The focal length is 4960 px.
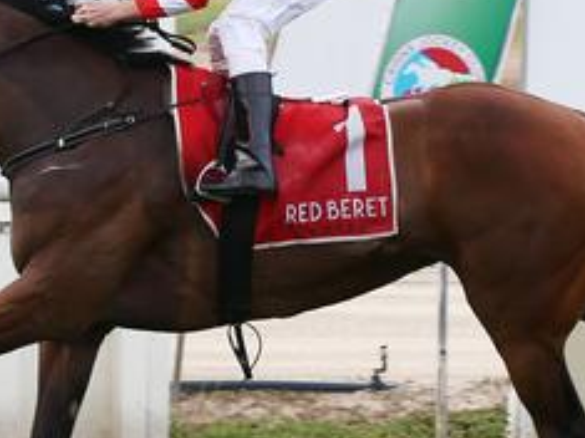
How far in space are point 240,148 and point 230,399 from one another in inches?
244

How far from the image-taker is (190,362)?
19673 millimetres

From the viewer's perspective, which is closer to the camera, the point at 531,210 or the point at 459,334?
the point at 531,210

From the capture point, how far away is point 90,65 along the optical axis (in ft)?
39.3

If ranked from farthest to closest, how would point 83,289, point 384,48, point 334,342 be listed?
point 334,342, point 384,48, point 83,289

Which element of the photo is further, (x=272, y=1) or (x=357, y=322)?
(x=357, y=322)

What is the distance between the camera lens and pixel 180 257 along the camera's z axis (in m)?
11.7

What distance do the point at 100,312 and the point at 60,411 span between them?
0.32 metres

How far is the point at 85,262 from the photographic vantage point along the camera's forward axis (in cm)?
1150

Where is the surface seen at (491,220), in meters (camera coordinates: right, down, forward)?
(0.47, 0.00, 11.80)

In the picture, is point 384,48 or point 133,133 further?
point 384,48

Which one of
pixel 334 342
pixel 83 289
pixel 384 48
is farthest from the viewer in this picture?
pixel 334 342

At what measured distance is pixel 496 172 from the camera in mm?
11765

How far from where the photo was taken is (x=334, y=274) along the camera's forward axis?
1196 centimetres

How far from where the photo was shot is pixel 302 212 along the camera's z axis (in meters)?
11.7

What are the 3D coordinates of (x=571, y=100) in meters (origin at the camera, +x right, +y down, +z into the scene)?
(0.90, -0.38, 16.00)

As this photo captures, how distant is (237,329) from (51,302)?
79cm

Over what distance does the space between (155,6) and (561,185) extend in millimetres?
1101

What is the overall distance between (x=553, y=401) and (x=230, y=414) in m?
5.56

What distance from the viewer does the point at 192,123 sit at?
11.8 metres

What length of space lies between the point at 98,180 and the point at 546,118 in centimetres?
112

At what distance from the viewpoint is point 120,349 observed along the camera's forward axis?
15.6 metres

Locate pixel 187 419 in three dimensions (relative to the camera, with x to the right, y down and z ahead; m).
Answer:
(-0.36, 0.70, 17.24)
